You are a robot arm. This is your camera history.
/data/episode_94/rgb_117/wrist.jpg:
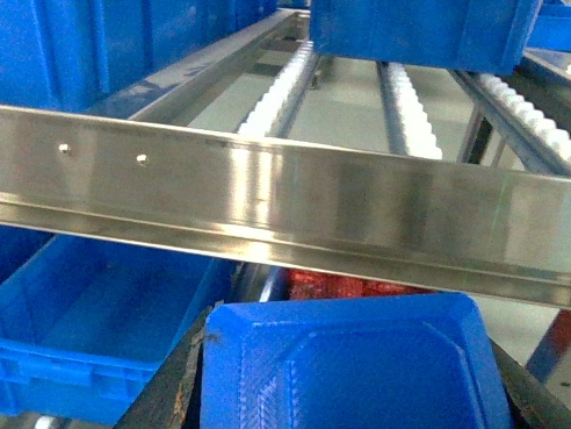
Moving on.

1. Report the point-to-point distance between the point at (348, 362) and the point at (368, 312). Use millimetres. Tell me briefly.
Around 8 mm, point to point.
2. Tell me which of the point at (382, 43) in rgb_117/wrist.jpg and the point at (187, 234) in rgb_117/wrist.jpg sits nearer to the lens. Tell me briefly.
The closer one is the point at (187, 234) in rgb_117/wrist.jpg.
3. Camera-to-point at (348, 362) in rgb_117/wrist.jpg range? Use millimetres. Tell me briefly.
66 mm or so.
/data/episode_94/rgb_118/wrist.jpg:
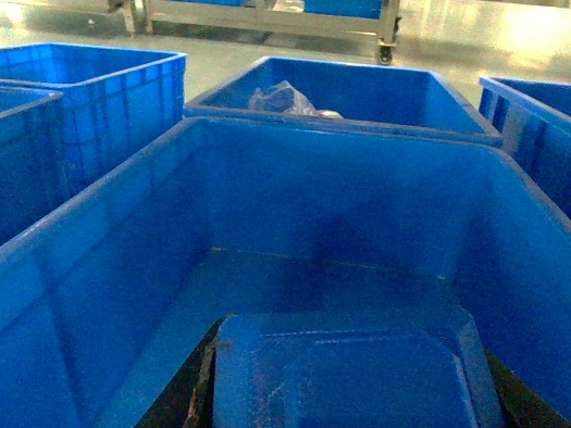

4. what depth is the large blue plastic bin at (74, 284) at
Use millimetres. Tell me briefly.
264 mm, roughly.
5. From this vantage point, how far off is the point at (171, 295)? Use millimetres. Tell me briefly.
That's 426 mm.
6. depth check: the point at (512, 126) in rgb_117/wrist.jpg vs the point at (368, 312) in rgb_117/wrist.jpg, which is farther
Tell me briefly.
The point at (512, 126) in rgb_117/wrist.jpg is further away.
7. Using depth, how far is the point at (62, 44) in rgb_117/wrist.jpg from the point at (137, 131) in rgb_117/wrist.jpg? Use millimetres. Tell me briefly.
Best guess: 109 mm.
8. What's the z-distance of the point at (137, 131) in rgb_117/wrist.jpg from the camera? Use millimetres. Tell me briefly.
The depth is 323 mm.
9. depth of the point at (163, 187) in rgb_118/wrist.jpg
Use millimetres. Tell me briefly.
It's roughly 382 mm from the lens.
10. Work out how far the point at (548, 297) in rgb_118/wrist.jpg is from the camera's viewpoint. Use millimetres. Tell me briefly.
Looks like 275 mm.
